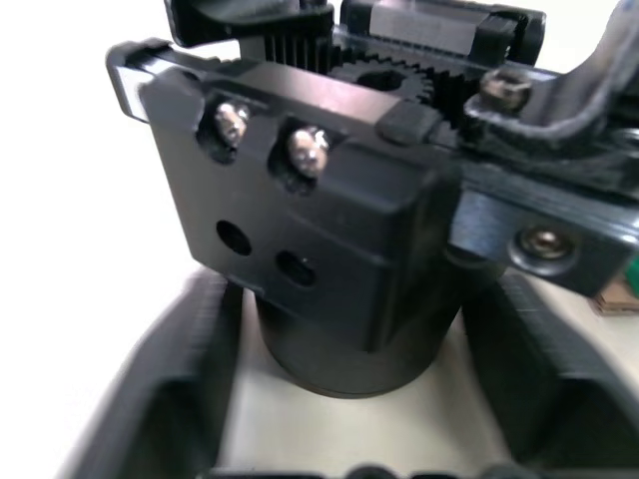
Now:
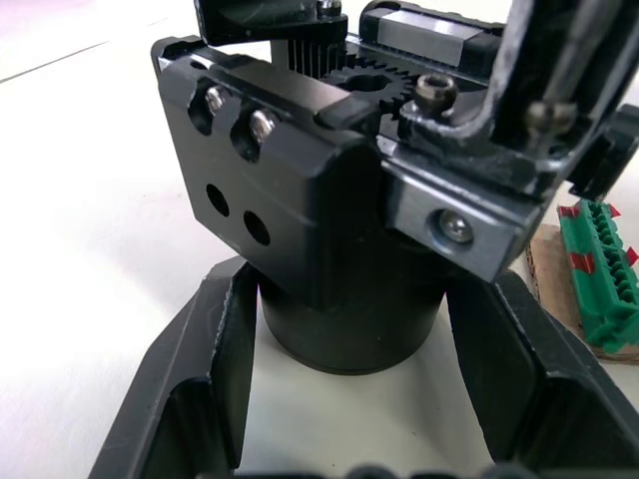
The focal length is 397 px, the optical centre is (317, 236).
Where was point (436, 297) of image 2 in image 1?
on the gripper
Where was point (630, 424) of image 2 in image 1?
on the gripper
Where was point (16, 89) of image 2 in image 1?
out of view
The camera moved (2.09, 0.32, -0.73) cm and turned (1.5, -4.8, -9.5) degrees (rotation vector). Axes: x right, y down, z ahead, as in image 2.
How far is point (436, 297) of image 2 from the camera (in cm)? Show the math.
Match in image 1: it moves with the camera, so can't triangulate
Depth ≈ 8.2 cm
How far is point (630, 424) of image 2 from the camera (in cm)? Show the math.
Match in image 1: it moves with the camera, so can't triangulate
Depth ≈ 5.3 cm
